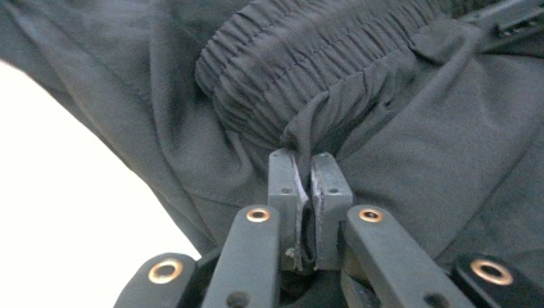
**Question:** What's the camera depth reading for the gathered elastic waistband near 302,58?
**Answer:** 0.108 meters.

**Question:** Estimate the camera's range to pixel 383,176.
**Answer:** 0.106 meters.

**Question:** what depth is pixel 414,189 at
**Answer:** 0.100 meters.

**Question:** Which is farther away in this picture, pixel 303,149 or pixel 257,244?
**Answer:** Pixel 303,149.

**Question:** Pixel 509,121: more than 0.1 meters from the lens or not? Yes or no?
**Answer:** Yes.

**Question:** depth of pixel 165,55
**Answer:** 0.143 meters.

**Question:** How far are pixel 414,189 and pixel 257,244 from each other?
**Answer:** 0.067 meters.

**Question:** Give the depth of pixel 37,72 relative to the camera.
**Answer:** 0.162 meters.

